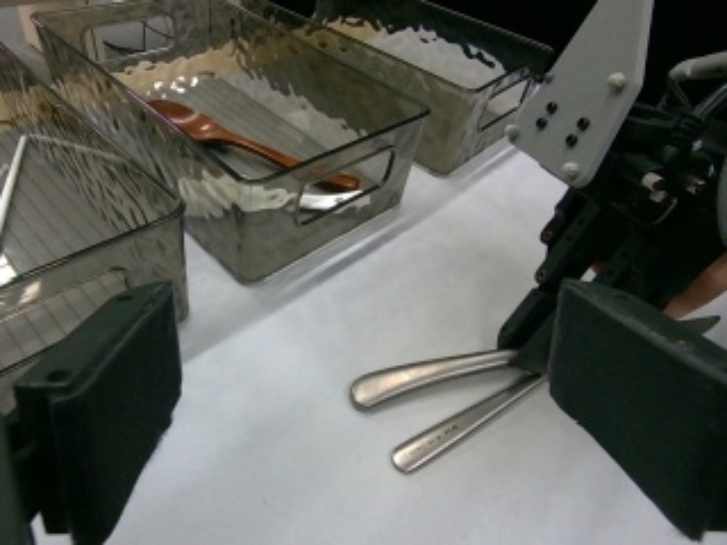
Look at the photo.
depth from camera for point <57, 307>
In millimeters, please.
roughly 254 millimetres
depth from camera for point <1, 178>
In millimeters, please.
roughly 317 millimetres
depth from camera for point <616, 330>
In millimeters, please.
roughly 82 millimetres
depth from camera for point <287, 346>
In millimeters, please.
roughly 267 millimetres
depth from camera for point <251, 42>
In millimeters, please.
roughly 421 millimetres
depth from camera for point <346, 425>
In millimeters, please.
roughly 241 millimetres
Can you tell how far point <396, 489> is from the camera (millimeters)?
roughly 224 millimetres
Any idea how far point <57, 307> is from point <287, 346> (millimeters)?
roughly 126 millimetres
